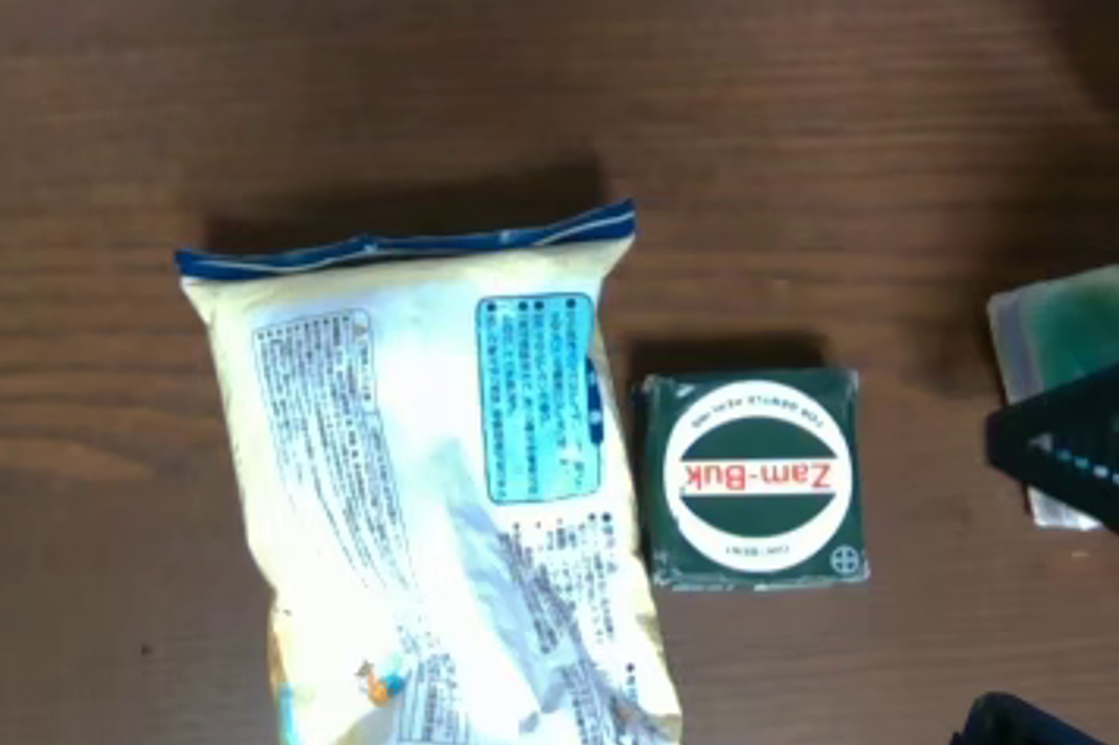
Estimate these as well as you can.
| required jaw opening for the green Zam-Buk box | 6cm. |
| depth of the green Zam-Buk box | 30cm. |
